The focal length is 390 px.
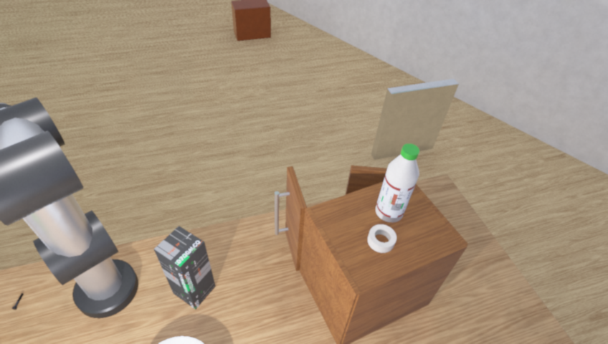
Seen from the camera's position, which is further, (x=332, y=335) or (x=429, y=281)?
(x=332, y=335)

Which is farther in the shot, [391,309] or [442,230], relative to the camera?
[391,309]

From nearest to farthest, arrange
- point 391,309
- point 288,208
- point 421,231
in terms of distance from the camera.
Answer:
point 421,231
point 391,309
point 288,208

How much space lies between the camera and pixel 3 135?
25.95 inches

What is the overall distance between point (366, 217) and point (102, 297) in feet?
2.039

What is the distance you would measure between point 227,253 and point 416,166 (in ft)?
1.862

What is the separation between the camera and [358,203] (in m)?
0.815

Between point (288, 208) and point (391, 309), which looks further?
point (288, 208)

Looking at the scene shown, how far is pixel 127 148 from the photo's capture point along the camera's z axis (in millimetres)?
2531

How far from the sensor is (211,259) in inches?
39.67

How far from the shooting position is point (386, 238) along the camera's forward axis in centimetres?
75.9

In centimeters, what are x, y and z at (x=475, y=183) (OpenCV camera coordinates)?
(109.7, 7.6, 247.2)

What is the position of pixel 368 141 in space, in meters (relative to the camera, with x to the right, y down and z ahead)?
(0.449, -0.213, 2.697)

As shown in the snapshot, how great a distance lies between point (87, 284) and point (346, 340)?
1.881 feet

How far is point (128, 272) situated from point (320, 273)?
0.470 metres

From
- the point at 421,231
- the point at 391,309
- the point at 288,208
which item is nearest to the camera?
the point at 421,231

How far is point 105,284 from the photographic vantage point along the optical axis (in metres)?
0.851

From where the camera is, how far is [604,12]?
217.7 cm

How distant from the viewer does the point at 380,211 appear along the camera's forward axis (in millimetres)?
782

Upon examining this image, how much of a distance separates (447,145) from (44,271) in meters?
2.454

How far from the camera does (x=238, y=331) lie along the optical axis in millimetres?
885

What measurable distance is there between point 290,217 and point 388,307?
307 mm

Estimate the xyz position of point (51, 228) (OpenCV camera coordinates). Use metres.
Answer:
(-0.429, 0.095, 0.654)
